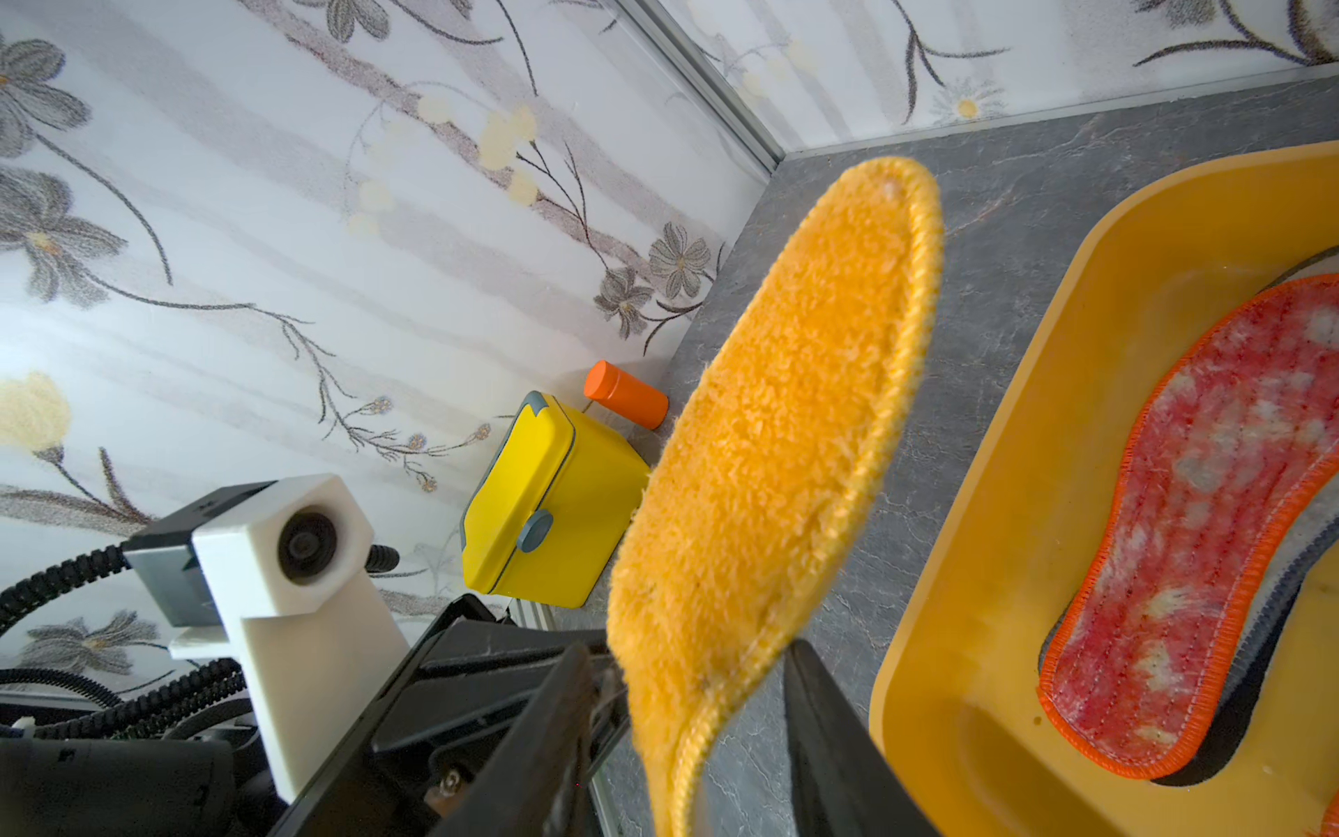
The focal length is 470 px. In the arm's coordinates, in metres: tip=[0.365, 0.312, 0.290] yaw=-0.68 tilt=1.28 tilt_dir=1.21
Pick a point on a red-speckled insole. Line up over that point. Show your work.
Red-speckled insole: at (1229, 451)
Going straight down, the gripper lands at: (704, 681)
Gap right in the picture ≈ 0.119 m
Gap up in the picture ≈ 0.107 m
Picture right, in the arm's axes = (cos(yaw), sin(yaw)) = (cos(-0.68), sin(-0.68)) = (0.778, -0.629)
Picture up, in the arm's axes = (-sin(yaw), cos(yaw)) = (0.629, 0.778)
Move = gap right × picture right + gap up × picture up = 0.119 × (0.778, -0.629) + 0.107 × (0.629, 0.778) = (0.160, 0.008) m
New position = tip + move = (0.365, 0.312) + (0.160, 0.008) = (0.525, 0.320) m
Distance to move = √(0.160² + 0.008²) = 0.160 m
Lined up already (within 0.02 m)? 0.160 ≥ 0.02, so no
